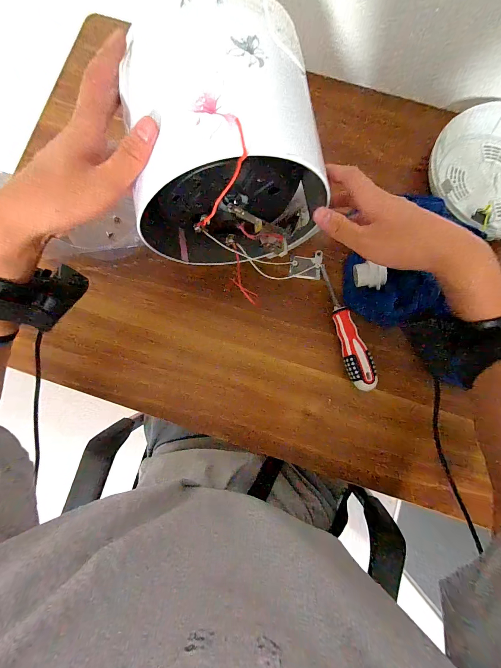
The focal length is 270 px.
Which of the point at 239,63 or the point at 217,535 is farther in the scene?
the point at 217,535

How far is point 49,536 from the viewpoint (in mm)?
227

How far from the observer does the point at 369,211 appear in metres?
0.26

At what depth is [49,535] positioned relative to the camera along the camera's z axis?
228 millimetres

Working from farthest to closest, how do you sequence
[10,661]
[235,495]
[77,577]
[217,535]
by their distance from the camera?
1. [235,495]
2. [217,535]
3. [77,577]
4. [10,661]

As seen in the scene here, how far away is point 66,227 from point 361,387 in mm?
369

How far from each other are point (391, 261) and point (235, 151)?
0.17 meters

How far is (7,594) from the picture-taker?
0.18 meters

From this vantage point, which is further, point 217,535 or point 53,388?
point 53,388

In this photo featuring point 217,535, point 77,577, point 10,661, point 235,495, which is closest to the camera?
point 10,661

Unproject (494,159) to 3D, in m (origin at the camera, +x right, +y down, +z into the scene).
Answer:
(0.380, -0.272, 0.417)

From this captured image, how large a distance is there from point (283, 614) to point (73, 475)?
376 millimetres

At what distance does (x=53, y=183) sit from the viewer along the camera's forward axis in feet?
0.67

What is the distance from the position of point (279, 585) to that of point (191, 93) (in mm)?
418

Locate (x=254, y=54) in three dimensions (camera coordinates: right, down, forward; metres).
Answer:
(0.003, -0.222, 0.213)

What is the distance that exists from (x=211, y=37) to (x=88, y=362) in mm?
386

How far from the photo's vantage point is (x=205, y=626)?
0.18 metres

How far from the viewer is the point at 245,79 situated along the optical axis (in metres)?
0.21

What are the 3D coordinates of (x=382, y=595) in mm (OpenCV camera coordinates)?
(120, 237, 242)

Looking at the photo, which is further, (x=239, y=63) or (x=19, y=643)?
(x=239, y=63)

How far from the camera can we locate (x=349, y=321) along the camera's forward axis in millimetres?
365

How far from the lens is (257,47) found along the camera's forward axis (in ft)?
0.71

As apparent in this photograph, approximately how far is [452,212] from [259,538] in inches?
18.93
